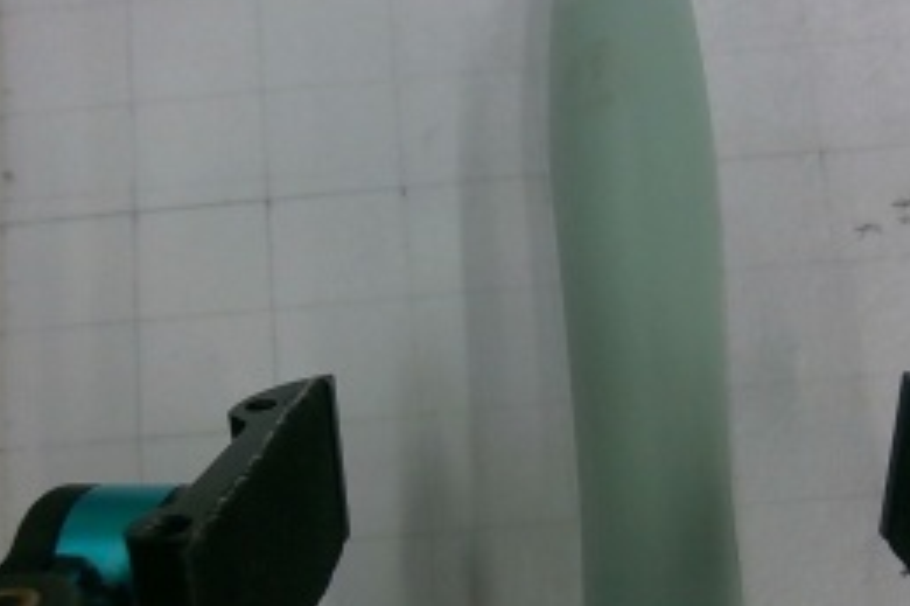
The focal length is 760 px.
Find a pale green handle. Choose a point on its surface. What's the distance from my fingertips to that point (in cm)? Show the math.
Where the fingertips would meet: pixel (595, 435), depth ≈ 11.2 cm
Pale green handle: pixel (631, 120), depth ≈ 10.6 cm
Forward = object depth - fingertip depth = 10.6 - 11.2 = -0.6 cm
Right of the fingertips ≈ 0.5 cm
Down from the fingertips ≈ -4.4 cm
Straight-line distance = √(forward² + right² + down²) = √((-0.6)² + 0.5² + (-4.4)²) = 4.5 cm
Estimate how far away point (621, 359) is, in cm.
10.2
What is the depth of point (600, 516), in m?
0.101
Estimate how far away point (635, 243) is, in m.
0.103
